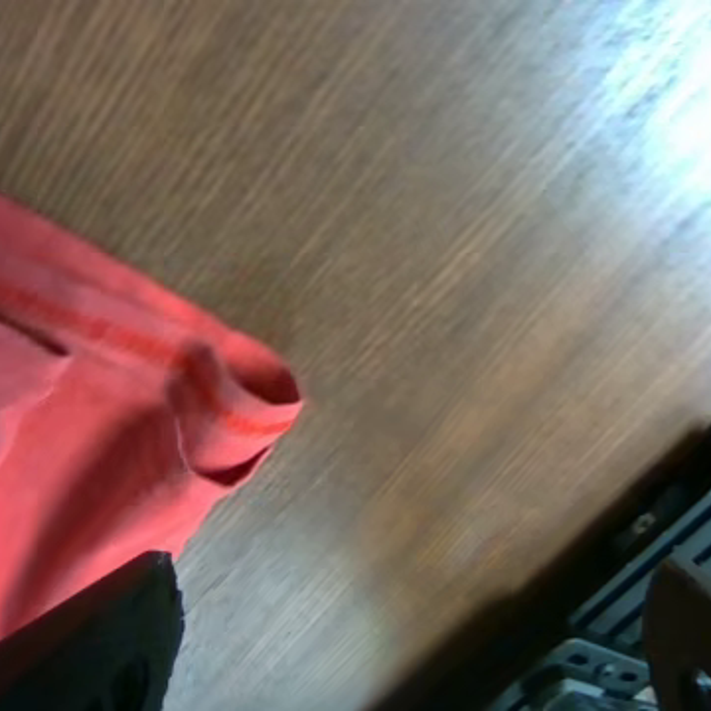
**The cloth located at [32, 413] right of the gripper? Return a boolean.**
false

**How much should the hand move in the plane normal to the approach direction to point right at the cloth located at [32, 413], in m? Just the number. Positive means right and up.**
-0.110, -0.021

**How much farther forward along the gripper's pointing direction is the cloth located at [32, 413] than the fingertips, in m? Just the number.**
0.088

